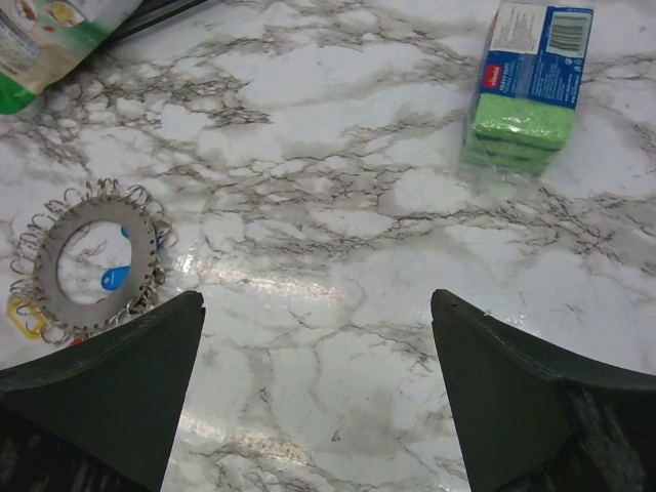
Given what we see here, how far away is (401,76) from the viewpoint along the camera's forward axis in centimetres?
40.3

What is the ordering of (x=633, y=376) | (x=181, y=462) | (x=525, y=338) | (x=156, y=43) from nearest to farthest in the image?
(x=633, y=376) → (x=525, y=338) → (x=181, y=462) → (x=156, y=43)

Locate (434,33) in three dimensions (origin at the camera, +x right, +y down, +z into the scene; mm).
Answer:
(106, -221, 410)

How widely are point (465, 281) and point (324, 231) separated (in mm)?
132

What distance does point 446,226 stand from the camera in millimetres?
358

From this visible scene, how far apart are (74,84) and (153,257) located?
0.817 feet

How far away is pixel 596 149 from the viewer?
35.6 cm

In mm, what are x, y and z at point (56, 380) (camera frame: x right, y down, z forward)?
(-51, 25, 74)

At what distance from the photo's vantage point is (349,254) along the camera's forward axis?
0.364 meters

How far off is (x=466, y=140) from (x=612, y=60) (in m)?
0.176

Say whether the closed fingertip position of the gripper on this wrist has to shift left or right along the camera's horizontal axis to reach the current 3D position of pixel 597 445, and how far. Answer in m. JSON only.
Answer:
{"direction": "right", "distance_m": 0.045}

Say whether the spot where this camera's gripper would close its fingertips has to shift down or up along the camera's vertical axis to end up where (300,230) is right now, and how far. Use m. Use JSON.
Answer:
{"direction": "up", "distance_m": 0.036}

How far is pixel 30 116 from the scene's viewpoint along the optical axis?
458 mm

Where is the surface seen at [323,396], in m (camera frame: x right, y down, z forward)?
(-0.006, 0.124, 0.337)

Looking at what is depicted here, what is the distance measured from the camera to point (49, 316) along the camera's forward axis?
0.389 meters

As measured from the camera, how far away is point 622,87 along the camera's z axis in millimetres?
367

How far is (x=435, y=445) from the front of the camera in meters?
0.315

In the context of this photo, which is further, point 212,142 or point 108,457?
point 212,142

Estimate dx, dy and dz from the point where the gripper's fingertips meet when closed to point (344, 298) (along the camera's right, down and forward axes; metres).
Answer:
(0.019, 0.025, 0.206)

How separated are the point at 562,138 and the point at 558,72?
0.056 meters

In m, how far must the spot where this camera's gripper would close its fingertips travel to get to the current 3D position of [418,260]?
0.221

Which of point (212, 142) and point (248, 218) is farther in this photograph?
point (212, 142)

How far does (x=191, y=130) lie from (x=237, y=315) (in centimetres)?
20.3

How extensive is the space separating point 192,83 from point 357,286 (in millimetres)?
288

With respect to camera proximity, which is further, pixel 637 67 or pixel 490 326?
pixel 637 67

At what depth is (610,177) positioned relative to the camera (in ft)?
1.142

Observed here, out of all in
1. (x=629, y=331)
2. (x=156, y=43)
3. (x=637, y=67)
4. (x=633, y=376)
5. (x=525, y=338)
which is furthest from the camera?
(x=156, y=43)
